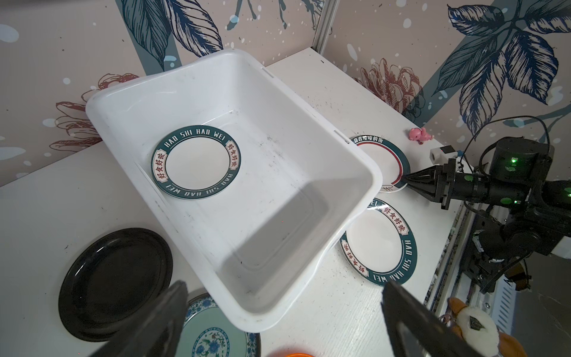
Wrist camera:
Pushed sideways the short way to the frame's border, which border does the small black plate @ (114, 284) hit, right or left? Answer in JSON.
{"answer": "left"}

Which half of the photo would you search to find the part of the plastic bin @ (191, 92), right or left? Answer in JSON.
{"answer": "left"}

